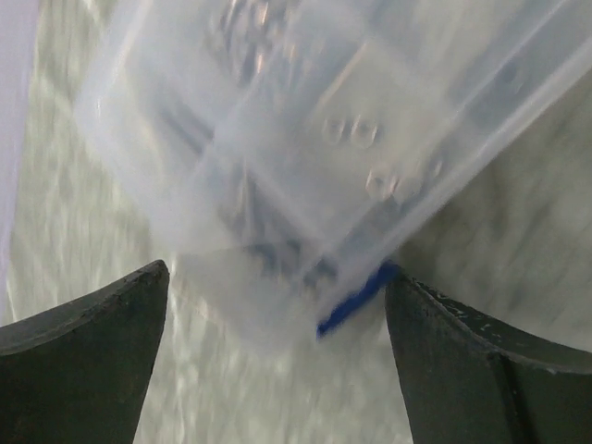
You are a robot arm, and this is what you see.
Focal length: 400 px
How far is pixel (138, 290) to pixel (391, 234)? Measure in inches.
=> 3.6 inches.
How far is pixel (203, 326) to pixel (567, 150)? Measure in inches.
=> 6.9 inches.
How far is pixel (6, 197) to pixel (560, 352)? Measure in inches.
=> 13.1 inches.
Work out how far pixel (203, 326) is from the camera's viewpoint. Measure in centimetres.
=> 20.8 centimetres.
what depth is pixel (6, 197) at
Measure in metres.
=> 0.282 metres.
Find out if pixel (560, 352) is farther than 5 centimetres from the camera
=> Yes.
